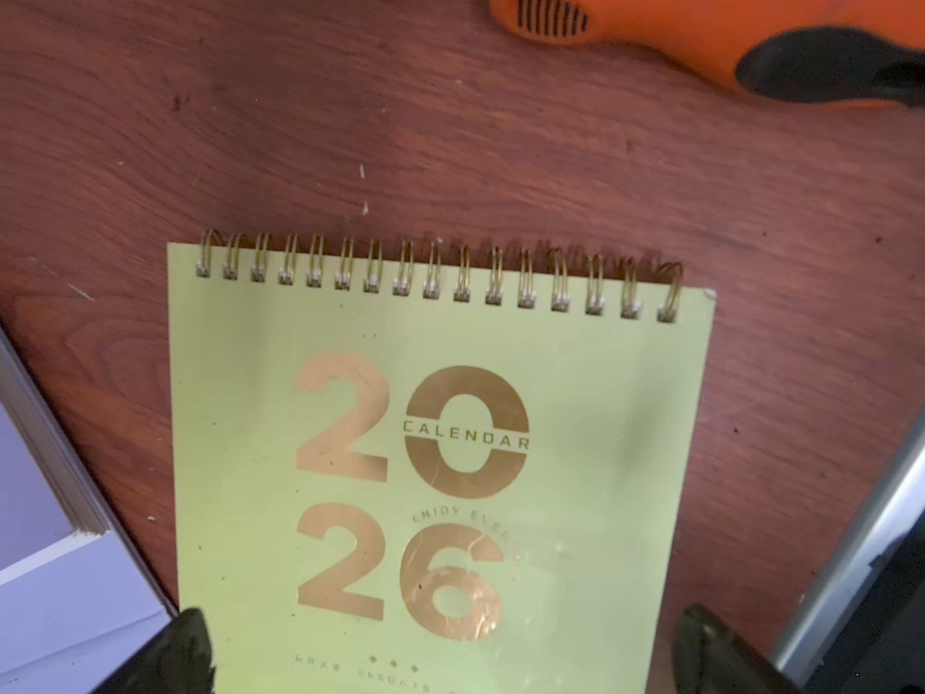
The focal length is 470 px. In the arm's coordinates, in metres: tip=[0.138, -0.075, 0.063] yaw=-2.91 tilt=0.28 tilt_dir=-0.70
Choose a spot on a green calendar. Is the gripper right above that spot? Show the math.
Green calendar: at (438, 465)
Going straight down, the gripper lands at: (476, 519)
Offset right in the image ≈ -0.012 m
Offset up in the image ≈ 0.014 m
Image right, in the arm's axes = (cos(yaw), sin(yaw)) = (cos(-2.91), sin(-2.91)) = (-0.973, -0.230)
Image up, in the arm's axes = (-sin(yaw), cos(yaw)) = (0.230, -0.973)
Move = offset right * image right + offset up * image up = -0.012 * (-0.973, -0.230) + 0.014 * (0.230, -0.973) = (0.015, -0.011) m
Goal = tip + move = (0.138, -0.075) + (0.015, -0.011) = (0.153, -0.086) m
Distance to move = sqrt(0.015^2 + (-0.011)^2) = 0.019 m
Lined up (within 0.02 m)? 0.019 < 0.02, so yes
